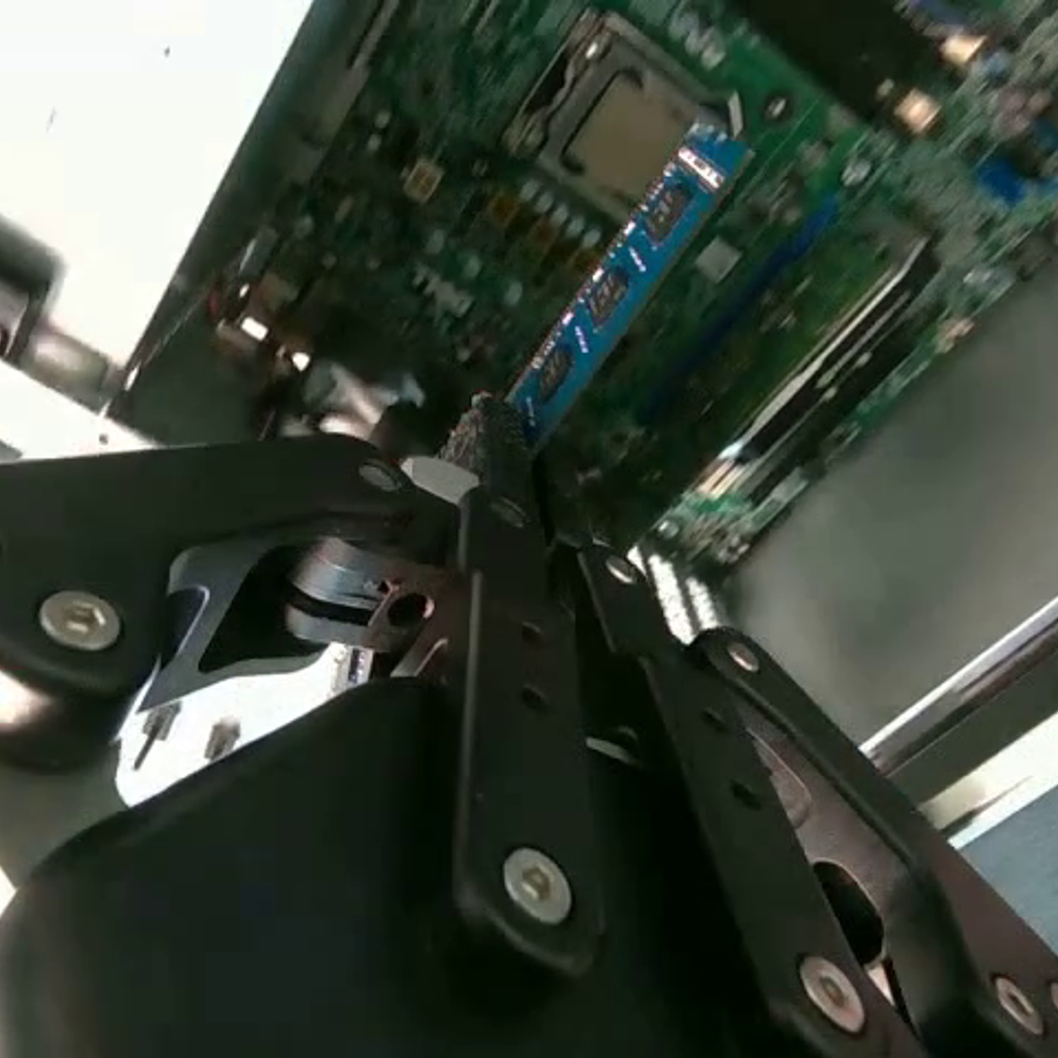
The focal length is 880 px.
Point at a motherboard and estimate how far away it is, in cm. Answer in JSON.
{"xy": [805, 201], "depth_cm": 32.1}
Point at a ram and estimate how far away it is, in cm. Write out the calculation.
Position in the image: (629, 254)
Edge pixels: (527, 419), (727, 133)
Span in pixels = sqrt((727 - 527)**2 + (419 - 133)**2) = 349 px
Actual span ~ 5.7 cm
Depth = focal length * actual span / span in pixels = 880 * 5.7 / 349 = 14.4 cm
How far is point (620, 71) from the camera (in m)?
0.297
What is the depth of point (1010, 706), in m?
0.241
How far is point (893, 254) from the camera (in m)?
0.270
